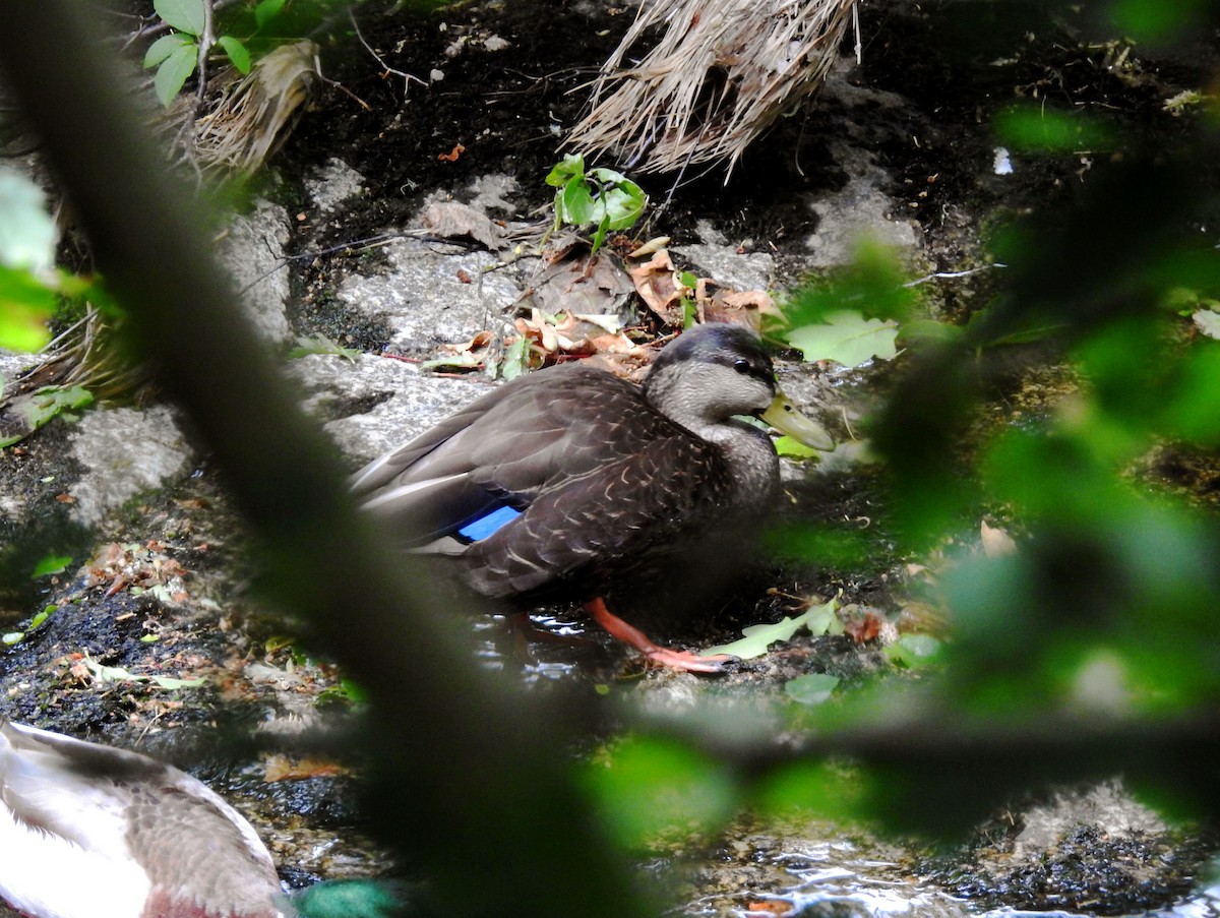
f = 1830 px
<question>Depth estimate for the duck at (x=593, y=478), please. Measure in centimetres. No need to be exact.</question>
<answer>Close to 144 cm.</answer>
